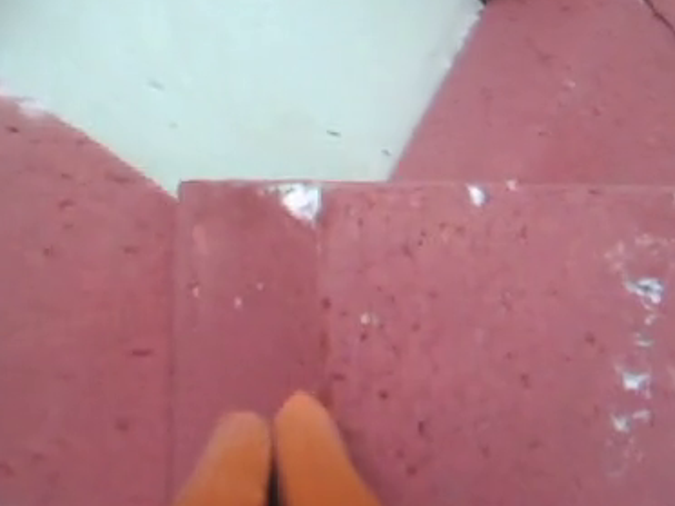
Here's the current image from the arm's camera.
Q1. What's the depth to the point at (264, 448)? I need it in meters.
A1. 0.102

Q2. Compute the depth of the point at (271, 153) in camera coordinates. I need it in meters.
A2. 0.237

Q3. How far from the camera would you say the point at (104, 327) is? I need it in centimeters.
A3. 16.2

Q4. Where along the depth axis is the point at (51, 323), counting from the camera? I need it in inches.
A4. 6.2

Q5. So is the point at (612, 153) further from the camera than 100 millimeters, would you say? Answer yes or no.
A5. Yes

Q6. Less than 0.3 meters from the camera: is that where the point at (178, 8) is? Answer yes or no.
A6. Yes

